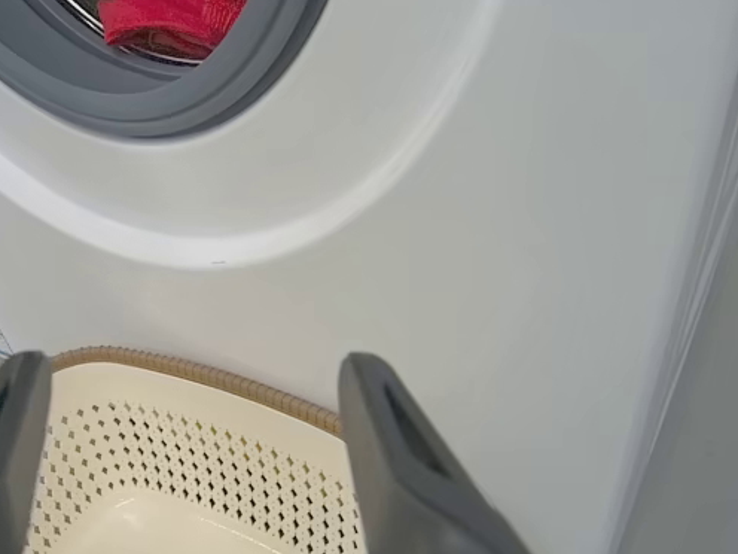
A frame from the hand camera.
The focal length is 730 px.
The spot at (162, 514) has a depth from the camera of 0.56 meters.
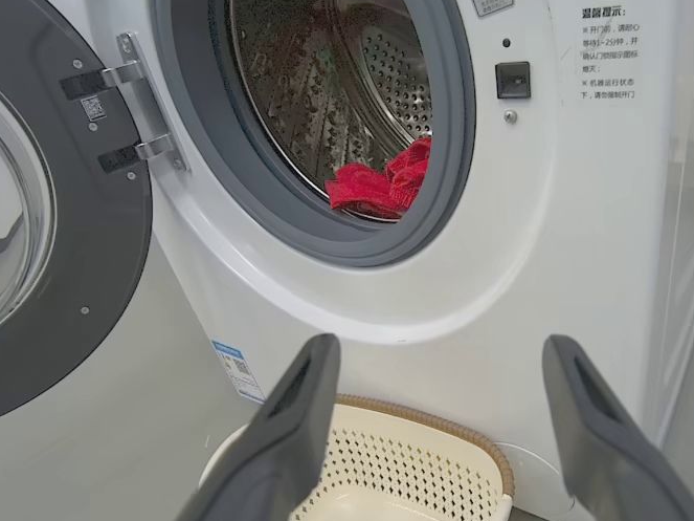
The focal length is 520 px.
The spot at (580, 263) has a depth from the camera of 0.33 meters.
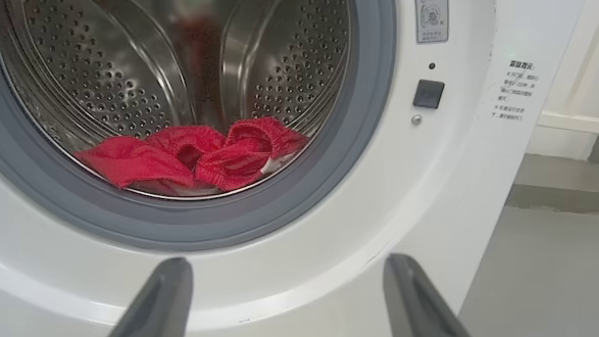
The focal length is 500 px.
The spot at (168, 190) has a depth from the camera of 0.49 meters.
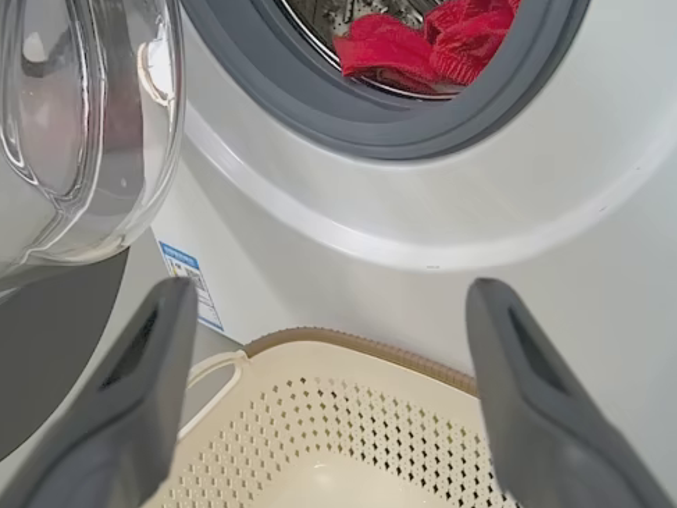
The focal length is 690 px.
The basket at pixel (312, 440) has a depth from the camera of 0.64 meters.
